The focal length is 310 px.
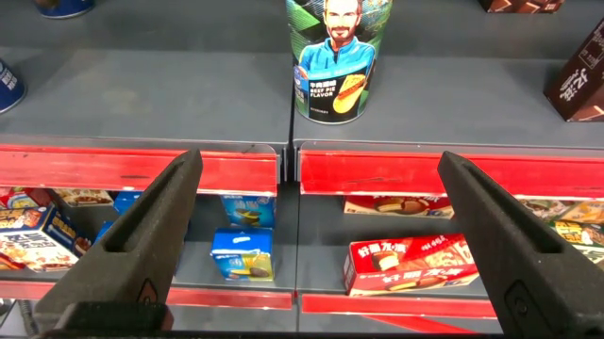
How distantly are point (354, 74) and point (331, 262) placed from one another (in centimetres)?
43.8

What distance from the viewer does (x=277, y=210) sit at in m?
0.673

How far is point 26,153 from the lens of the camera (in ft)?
0.870

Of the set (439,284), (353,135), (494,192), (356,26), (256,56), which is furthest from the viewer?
(439,284)

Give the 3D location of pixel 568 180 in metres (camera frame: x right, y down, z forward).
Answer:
(0.232, 0.010, 0.265)

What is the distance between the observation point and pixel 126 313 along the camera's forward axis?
0.199 feet

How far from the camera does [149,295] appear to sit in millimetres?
78

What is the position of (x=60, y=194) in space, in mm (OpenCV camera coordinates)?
(-489, 52, 634)

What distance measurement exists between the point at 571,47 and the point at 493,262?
40.0cm

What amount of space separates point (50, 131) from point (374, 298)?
540 mm

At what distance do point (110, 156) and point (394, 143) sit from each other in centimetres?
24.6

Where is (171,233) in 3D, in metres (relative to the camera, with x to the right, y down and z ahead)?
(-0.038, 0.019, 0.092)

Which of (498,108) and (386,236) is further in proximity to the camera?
(386,236)

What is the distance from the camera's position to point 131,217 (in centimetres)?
8.4

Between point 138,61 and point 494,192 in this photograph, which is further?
point 138,61

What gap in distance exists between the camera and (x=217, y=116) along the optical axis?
0.960 ft

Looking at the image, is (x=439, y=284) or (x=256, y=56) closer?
(x=256, y=56)

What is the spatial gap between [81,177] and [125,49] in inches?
6.49

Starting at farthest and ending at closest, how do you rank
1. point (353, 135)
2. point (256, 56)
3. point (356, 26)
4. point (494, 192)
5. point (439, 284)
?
point (439, 284)
point (256, 56)
point (353, 135)
point (356, 26)
point (494, 192)

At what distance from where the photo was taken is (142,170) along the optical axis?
0.274 meters

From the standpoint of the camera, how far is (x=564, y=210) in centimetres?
58.0

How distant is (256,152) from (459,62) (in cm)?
24.5

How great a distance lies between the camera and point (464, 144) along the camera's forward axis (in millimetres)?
270
